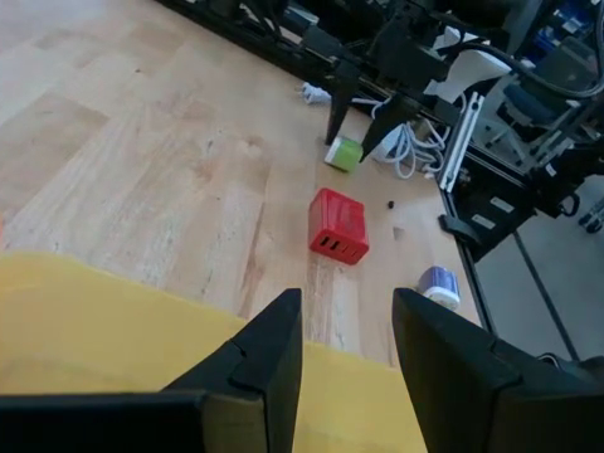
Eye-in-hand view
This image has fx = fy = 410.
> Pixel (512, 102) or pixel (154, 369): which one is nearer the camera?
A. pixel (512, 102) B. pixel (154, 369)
B
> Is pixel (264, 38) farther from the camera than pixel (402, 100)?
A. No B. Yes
B
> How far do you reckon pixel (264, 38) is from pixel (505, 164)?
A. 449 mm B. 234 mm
A
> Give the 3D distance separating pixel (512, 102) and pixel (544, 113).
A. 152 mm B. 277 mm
B
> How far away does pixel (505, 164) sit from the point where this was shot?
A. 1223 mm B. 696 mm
B
